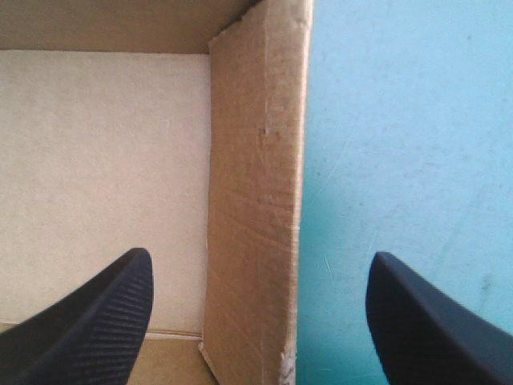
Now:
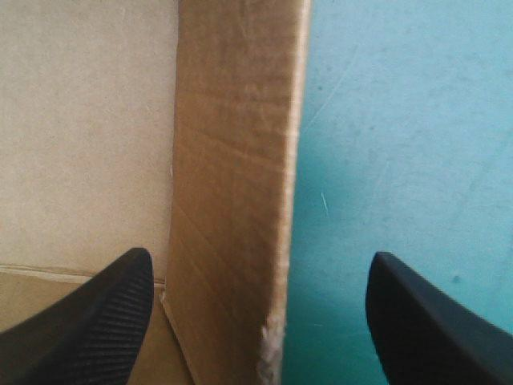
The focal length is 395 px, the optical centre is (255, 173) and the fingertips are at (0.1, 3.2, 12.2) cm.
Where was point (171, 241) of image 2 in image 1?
[208, 300]
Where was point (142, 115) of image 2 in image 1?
[182, 199]
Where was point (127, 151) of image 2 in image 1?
[170, 228]
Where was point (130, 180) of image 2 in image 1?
[172, 250]
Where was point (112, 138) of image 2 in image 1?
[159, 218]
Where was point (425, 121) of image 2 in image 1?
[403, 197]
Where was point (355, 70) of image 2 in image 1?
[345, 159]
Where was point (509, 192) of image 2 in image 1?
[475, 252]
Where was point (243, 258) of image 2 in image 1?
[267, 309]
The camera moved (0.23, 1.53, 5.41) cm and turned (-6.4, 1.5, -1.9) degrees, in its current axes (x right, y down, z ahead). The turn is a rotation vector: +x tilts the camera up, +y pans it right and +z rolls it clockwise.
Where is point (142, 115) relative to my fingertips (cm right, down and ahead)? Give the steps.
Match in image 1: (182, 199)
Lens distortion: small
With the camera's turn undone = (182, 199) rotated by (6.4, -1.5, 1.9) degrees = (171, 152)
Disparity in y = 152 - 115 = 37 px
Pixels from centre = 152 - 173 = -21 px
Depth = (focal length * move down - pixels from centre * move ahead) / disparity = (395 * 1.53 - (-21) * 5.41) / 37 = (604.35 - (-113.61)) / 37 = 717.96 / 37 = 19.4 cm
Right of the camera = (x - centre x) * depth / focal length = (142 - 255) * 19.4 / 395 = -5.5 cm
Down from the camera = (y - centre y) * depth / focal length = (115 - 173) * 19.4 / 395 = -2.8 cm
Offset = (right, down, depth) - fingertips = (-5.5, -2.8, 19.4) - (0.1, 3.2, 12.2) = (-5.6, -6.0, 7.2) cm
Would closing now pinch that exact spot? no
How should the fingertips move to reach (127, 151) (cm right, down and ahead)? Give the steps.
Match in image 1: (170, 228)
Lens distortion: small
With the camera's turn undone = (170, 228) rotated by (6.4, -1.5, 1.9) degrees = (159, 181)
Disparity in x = 159 - 127 = 32 px
Pixels from centre = 159 - 255 = -96 px
Depth = (focal length * move right - pixels from centre * move ahead) / disparity = (395 * 0.23 - (-96) * 5.41) / 32 = (90.85 - (-519.36)) / 32 = 610.21 / 32 = 19.1 cm
Right of the camera = (x - centre x) * depth / focal length = (127 - 255) * 19.1 / 395 = -6.2 cm
Down from the camera = (y - centre y) * depth / focal length = (151 - 173) * 19.1 / 395 = -1.1 cm
Offset = (right, down, depth) - fingertips = (-6.2, -1.1, 19.1) - (0.1, 3.2, 12.2) = (-6.3, -4.3, 6.9) cm
Would closing now pinch that exact spot? no
